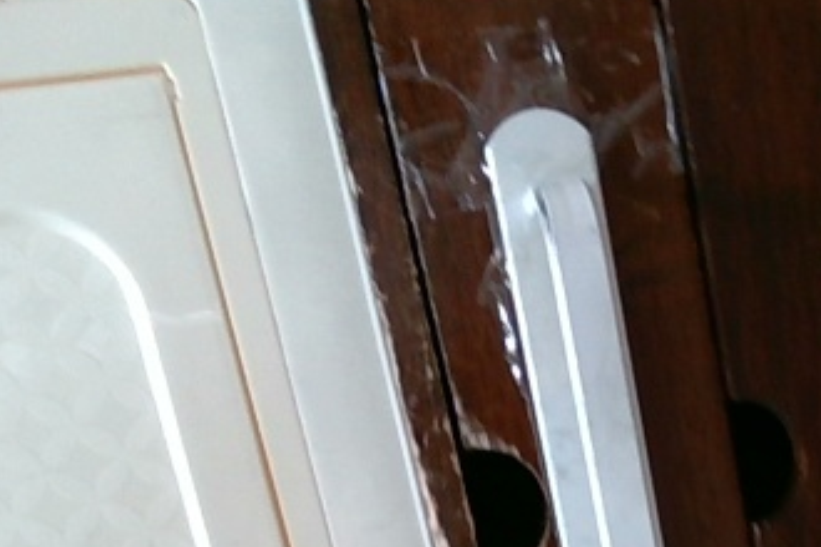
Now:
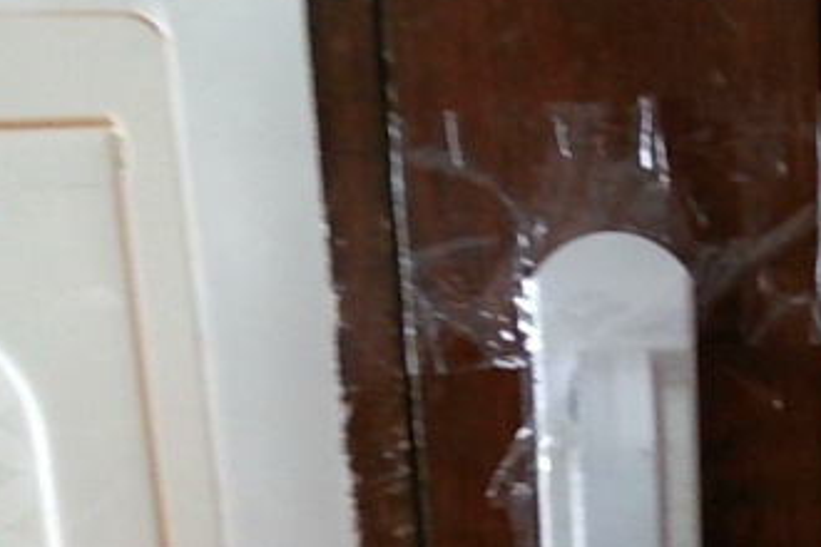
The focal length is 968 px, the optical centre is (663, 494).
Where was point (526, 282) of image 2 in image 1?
[482, 148]
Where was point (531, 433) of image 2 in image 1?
[500, 251]
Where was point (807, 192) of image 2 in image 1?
[654, 73]
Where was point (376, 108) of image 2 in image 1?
[363, 40]
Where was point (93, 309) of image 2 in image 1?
[166, 206]
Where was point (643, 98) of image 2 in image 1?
[540, 20]
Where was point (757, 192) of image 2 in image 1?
[622, 76]
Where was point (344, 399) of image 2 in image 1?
[367, 242]
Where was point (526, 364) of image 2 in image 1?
[489, 205]
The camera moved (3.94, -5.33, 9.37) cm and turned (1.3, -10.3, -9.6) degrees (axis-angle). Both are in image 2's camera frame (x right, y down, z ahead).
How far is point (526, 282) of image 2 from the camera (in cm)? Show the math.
Match in image 1: (482, 148)
Lens distortion: small
With the camera's turn undone = (482, 148) rotated by (-1.3, 10.3, 9.6) degrees = (715, 166)
Disparity in x = 715 - 526 = 189 px
Pixels from centre = 715 - 663 = 52 px
Depth = (focal length · move right - pixels from centre · move ahead) / disparity = (968 · 3.94 - 52 · 9.37) / 189 = (3813.92 - 487.24) / 189 = 3326.68 / 189 = 17.6 cm
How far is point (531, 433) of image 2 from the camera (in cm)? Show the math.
Match in image 1: (500, 251)
Lens distortion: small
With the camera's turn undone = (500, 251) rotated by (-1.3, 10.3, 9.6) degrees = (715, 268)
Disparity in x = 715 - 531 = 184 px
Pixels from centre = 715 - 663 = 52 px
Depth = (focal length · move right - pixels from centre · move ahead) / disparity = (968 · 3.94 - 52 · 9.37) / 184 = (3813.92 - 487.24) / 184 = 3326.68 / 184 = 18.1 cm
